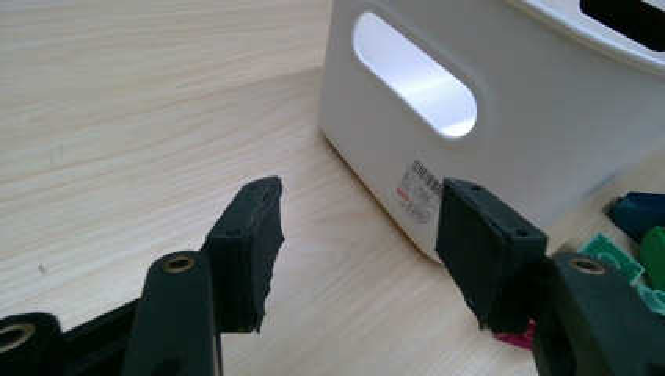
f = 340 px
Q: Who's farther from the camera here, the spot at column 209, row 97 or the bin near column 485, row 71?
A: The spot at column 209, row 97
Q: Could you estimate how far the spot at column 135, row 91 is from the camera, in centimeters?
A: 26.2 cm
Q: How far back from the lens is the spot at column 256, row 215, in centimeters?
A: 8.2 cm
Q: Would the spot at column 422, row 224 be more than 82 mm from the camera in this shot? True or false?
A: True
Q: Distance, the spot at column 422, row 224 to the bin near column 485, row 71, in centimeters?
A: 9.1 cm
